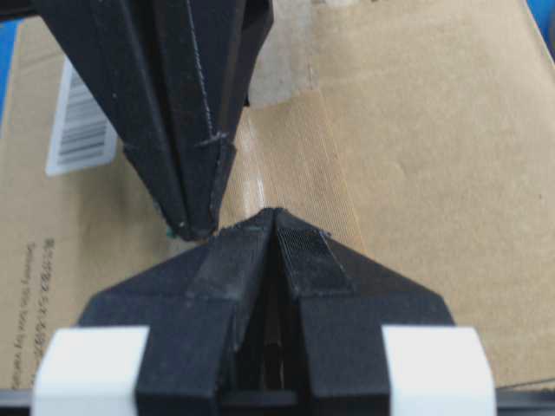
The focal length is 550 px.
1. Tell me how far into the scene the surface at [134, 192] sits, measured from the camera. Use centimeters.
Its depth is about 18.5 cm.
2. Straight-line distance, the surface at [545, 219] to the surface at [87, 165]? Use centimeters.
Approximately 14.8 cm.
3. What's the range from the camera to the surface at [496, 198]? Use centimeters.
The camera is 15.4 cm from the surface at [496, 198].
